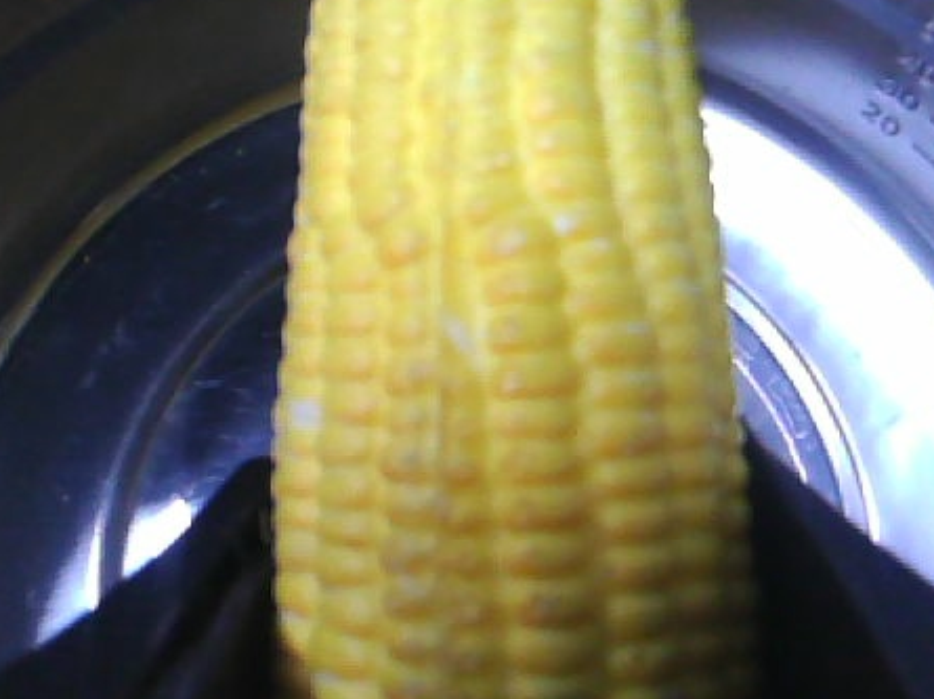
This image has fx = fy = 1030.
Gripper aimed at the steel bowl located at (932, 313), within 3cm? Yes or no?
no

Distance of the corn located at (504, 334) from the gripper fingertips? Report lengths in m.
0.040m

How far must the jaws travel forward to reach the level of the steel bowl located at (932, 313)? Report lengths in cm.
5.9cm

